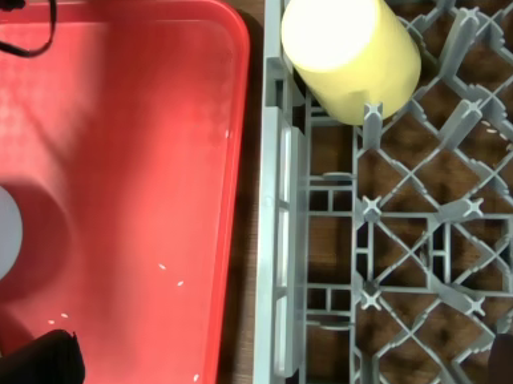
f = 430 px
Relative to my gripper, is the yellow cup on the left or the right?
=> right
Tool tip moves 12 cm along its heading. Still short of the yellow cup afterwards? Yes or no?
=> Yes.
